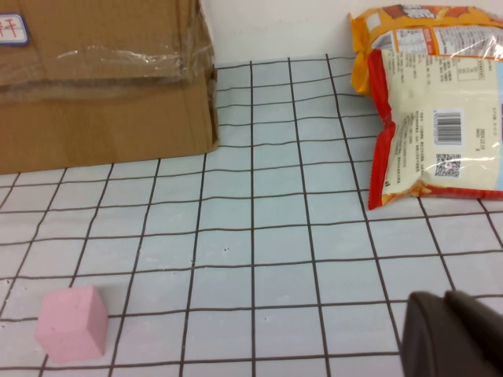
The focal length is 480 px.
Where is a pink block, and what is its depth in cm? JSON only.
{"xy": [71, 333], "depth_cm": 31.5}
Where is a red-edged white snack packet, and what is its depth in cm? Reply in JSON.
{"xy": [438, 104], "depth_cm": 40.0}
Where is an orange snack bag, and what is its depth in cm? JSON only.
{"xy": [432, 31], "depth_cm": 48.9}
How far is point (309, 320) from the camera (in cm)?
34.7
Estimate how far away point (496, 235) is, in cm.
39.3
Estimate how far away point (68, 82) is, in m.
0.415
